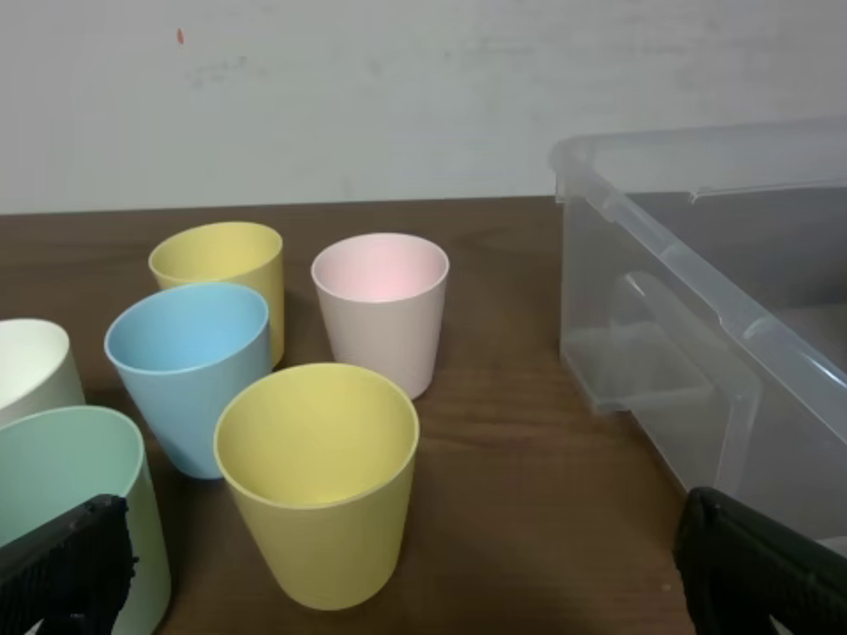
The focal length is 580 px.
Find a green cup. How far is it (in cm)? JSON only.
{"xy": [64, 457], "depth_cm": 23.3}
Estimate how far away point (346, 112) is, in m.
0.542
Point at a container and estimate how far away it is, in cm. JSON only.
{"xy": [727, 219], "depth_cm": 35.2}
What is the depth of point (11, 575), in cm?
7.1
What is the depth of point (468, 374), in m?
0.365
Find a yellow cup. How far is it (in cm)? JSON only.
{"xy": [320, 425], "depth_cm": 25.2}
